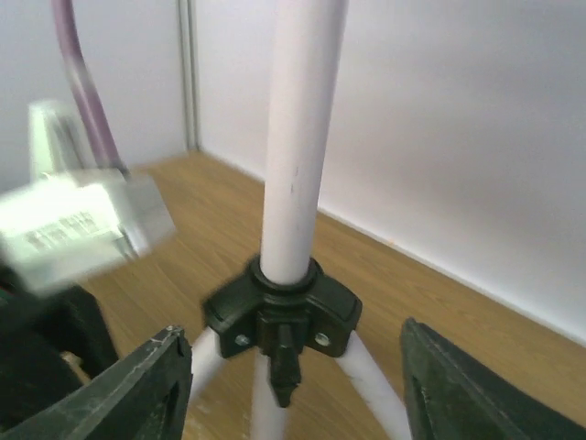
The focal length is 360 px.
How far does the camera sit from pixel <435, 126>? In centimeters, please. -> 50.6 centimeters
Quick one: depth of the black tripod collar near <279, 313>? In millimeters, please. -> 137 millimeters
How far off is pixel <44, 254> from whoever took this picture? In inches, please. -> 4.7 inches
